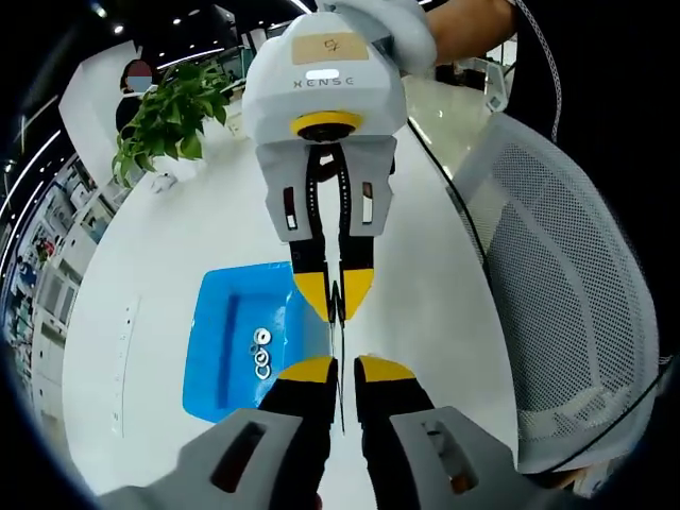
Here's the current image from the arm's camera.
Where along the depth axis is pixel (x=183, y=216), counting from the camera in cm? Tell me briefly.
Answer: I'd estimate 41.1 cm.
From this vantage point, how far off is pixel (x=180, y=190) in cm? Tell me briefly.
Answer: 49.5 cm or so.
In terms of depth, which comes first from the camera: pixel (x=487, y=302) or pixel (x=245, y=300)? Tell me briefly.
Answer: Pixel (x=487, y=302) is closest.
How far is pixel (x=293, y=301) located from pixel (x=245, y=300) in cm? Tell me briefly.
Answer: That's roughly 8.9 cm.
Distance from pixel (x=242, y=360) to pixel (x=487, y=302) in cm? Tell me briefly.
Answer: Around 28.6 cm, point to point.
